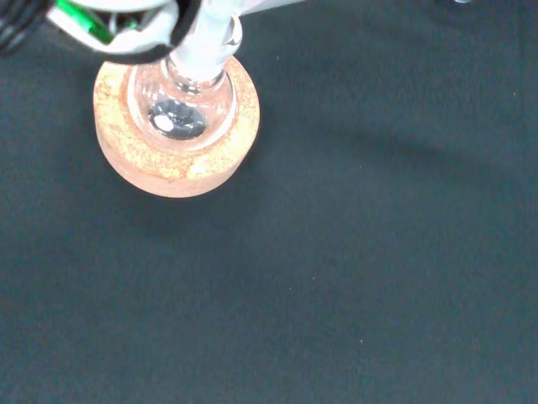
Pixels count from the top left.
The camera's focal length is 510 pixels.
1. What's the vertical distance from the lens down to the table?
25.8 centimeters
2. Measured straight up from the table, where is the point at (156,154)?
2.7 centimeters
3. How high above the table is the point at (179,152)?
2.8 centimeters
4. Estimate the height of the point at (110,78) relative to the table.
3.0 centimeters
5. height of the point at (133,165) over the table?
2.5 centimeters
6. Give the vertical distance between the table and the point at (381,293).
0.0 centimeters
